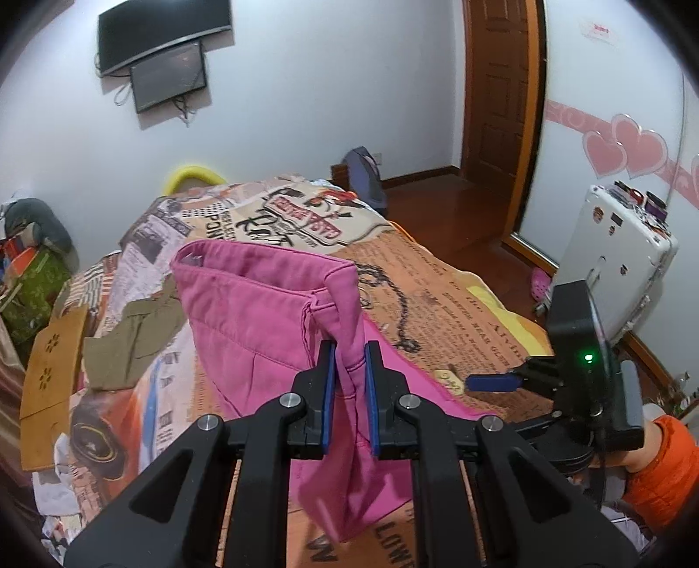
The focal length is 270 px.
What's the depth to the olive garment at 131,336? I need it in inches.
15.3 inches
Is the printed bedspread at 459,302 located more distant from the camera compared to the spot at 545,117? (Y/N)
N
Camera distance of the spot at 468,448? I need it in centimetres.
6.0 centimetres
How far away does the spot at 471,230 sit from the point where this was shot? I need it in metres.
1.524 metres
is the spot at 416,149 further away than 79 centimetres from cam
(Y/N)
Y
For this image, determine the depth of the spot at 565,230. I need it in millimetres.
974 millimetres
